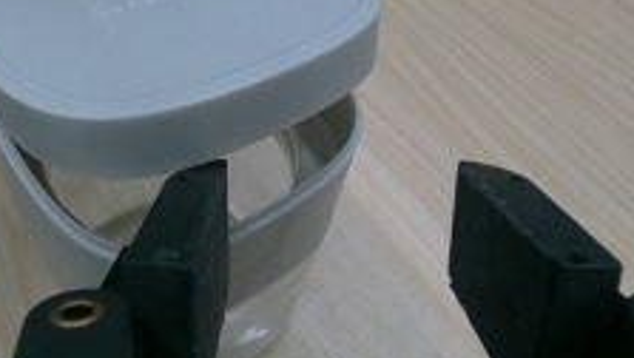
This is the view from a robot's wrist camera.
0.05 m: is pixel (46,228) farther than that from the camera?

yes

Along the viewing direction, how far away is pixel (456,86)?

about 0.301 m

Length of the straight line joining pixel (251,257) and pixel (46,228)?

about 0.041 m

